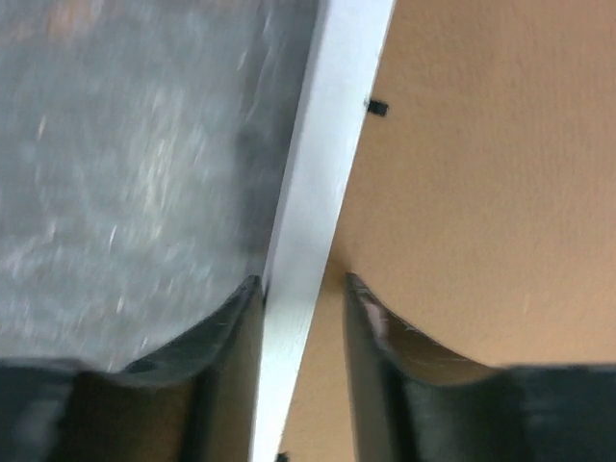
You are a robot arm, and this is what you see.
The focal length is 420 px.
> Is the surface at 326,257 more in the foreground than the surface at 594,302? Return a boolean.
True
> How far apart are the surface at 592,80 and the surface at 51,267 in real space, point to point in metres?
0.209
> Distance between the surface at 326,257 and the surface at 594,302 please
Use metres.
0.122
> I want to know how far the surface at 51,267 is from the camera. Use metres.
0.157
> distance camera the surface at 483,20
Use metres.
0.135
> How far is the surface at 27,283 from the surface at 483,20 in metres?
0.189
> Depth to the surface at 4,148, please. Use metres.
0.140
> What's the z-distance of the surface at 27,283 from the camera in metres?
0.158
